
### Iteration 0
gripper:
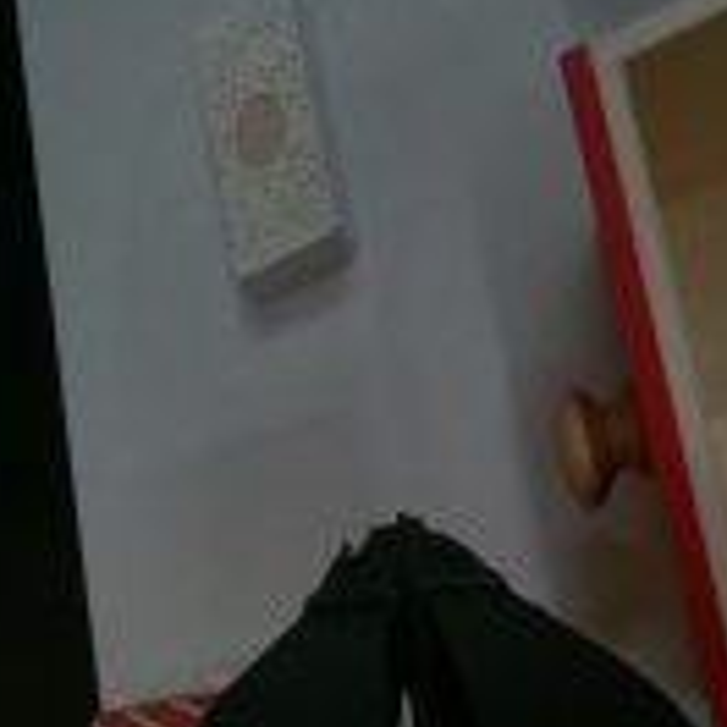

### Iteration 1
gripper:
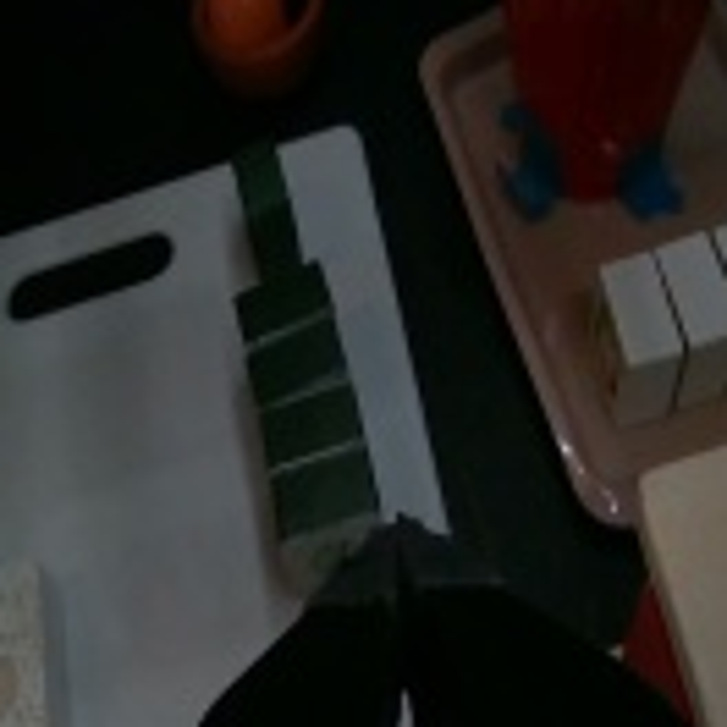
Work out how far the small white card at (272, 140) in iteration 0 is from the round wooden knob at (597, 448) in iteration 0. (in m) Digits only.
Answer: 0.138
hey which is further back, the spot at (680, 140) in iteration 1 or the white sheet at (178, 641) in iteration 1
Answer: spot at (680, 140) in iteration 1
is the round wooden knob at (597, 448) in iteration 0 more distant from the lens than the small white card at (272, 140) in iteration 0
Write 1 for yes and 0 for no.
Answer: 0
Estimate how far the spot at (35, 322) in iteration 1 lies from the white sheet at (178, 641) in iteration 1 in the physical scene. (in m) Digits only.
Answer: 0.154
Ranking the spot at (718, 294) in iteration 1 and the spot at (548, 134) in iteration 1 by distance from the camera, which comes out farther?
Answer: spot at (548, 134) in iteration 1
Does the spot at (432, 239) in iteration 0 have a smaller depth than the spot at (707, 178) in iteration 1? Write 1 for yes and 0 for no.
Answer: 1
